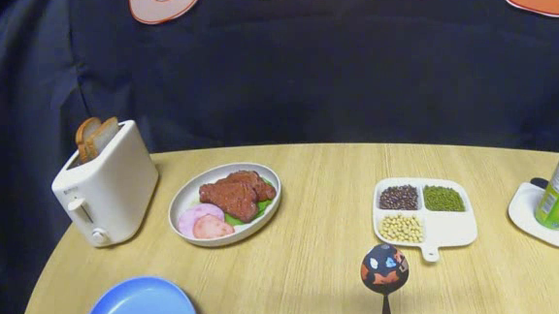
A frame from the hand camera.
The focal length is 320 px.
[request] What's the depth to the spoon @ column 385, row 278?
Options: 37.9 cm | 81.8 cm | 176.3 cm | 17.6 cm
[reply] 17.6 cm
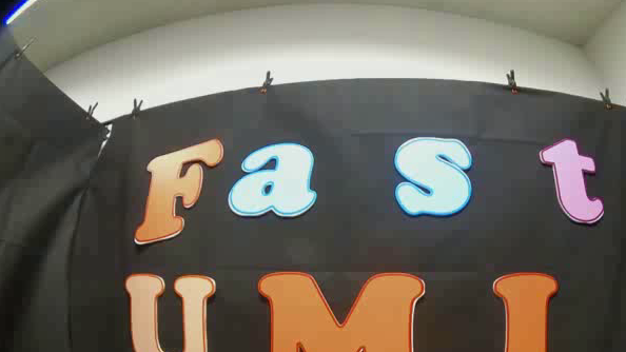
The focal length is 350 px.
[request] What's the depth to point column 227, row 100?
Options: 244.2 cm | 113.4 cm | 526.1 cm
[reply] 113.4 cm
